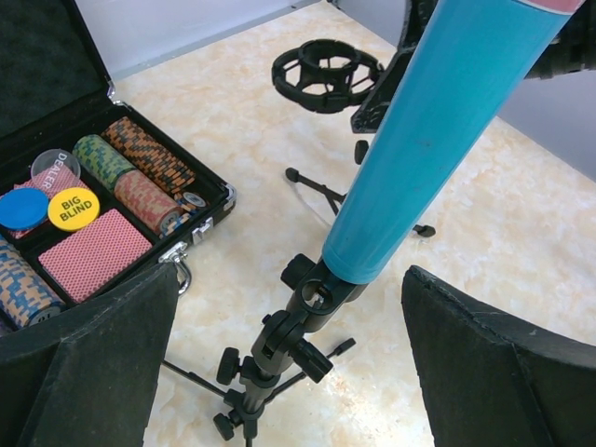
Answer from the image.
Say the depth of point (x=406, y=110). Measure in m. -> Roughly 0.136 metres
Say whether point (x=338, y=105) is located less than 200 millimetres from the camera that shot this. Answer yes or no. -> No
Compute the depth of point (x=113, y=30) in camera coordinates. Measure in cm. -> Roughly 54.8 centimetres
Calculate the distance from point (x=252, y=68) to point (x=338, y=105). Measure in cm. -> Roughly 35.6 centimetres
